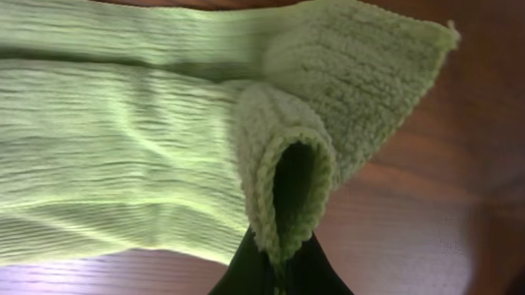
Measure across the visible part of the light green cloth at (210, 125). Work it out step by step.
Real span ≈ 14.2 cm
Edge pixels: (210, 12), (210, 259)
Span in pixels = 259 - 12 = 247 px
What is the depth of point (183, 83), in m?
0.166
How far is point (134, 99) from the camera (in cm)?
15.9
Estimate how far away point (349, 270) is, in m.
0.230
